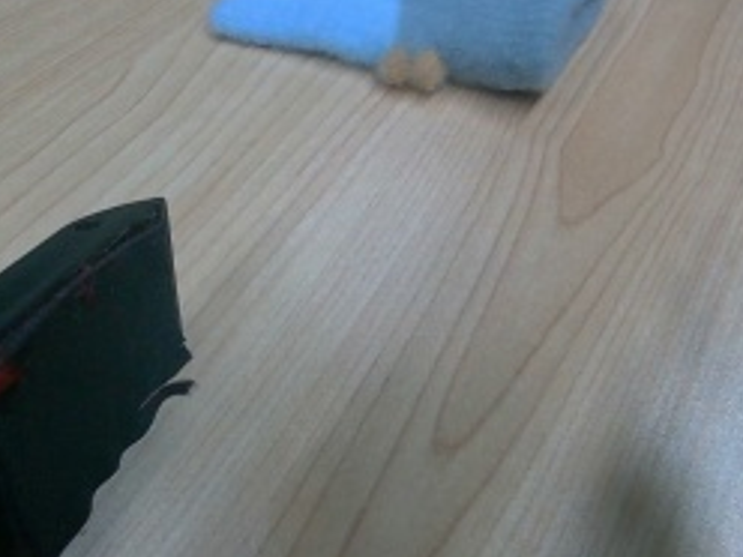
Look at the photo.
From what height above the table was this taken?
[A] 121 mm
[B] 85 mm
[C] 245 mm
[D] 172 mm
A
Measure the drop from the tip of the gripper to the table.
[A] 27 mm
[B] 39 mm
A
